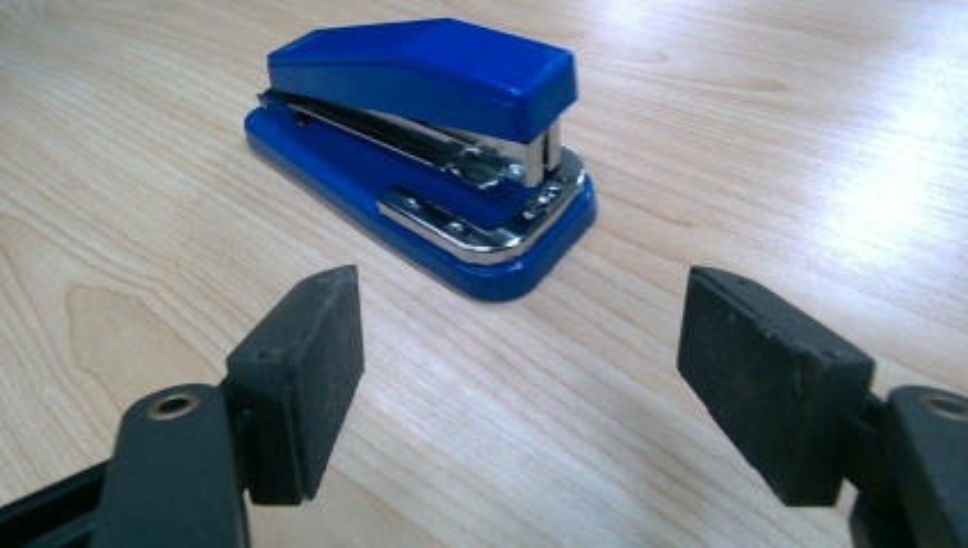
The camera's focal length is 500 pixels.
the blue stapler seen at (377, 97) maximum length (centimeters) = 11.4
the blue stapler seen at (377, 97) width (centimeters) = 6.8
